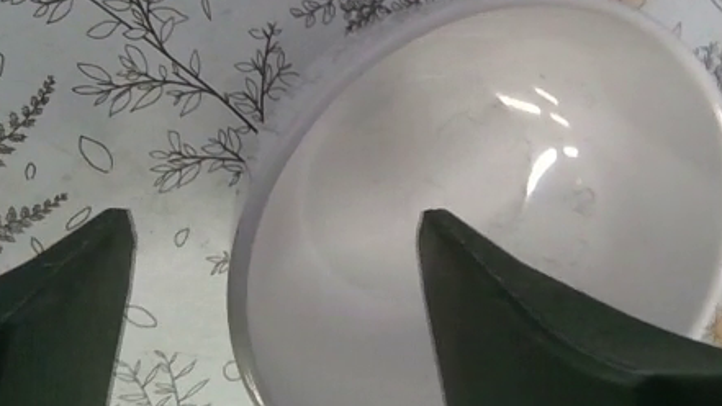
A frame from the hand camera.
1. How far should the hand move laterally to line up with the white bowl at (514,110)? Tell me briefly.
Estimate: 0.056 meters to the right.
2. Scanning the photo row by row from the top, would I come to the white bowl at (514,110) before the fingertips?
Yes.
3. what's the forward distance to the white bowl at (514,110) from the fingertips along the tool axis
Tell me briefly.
Something like 0.030 meters.
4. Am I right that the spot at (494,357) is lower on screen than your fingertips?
Yes.
